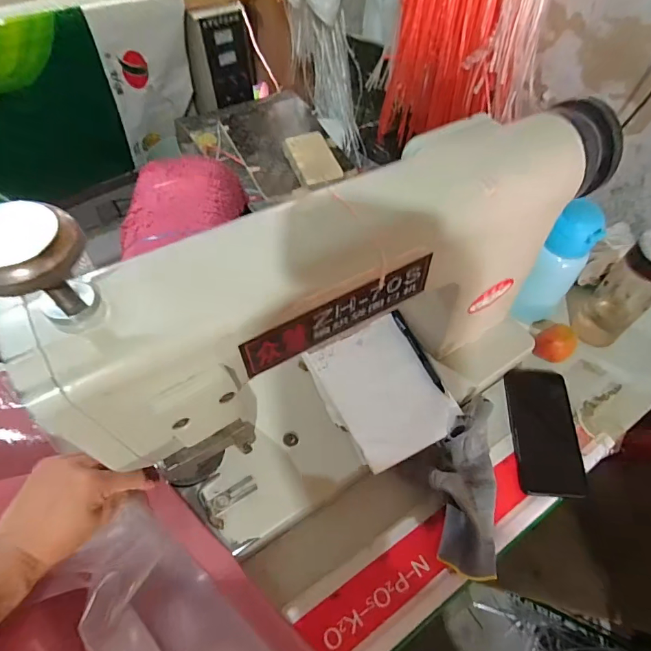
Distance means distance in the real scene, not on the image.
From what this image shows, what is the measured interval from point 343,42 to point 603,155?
101.4 centimetres

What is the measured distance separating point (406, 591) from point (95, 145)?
5.146 feet

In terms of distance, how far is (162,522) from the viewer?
1.310 ft

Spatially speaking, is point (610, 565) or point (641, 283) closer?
point (641, 283)

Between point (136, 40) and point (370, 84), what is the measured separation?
0.74m

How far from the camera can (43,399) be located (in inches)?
8.89

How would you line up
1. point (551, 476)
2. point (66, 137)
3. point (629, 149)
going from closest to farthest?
point (551, 476) < point (629, 149) < point (66, 137)

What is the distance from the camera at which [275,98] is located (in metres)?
1.49

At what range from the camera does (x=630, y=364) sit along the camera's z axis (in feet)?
1.90

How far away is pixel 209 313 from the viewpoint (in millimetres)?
259

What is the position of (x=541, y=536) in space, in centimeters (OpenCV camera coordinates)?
(48.0, 47.0, 83.5)

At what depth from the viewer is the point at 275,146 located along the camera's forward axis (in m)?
1.31

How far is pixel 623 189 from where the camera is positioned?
2.513ft

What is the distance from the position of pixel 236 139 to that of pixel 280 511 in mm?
1219

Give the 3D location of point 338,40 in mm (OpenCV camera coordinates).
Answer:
(45, -765, 1200)

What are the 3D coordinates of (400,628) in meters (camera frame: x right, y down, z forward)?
(0.077, 0.310, 0.389)

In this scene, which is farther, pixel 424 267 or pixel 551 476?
pixel 551 476

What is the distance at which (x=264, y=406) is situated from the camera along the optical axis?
18.68 inches

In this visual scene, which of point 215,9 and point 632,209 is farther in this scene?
point 215,9

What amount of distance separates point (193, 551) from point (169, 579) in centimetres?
3.0

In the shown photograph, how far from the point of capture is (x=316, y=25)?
1.25m

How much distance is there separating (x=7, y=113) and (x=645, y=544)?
194.3cm

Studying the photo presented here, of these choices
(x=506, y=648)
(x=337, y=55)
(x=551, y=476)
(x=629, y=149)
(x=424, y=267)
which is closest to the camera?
(x=424, y=267)
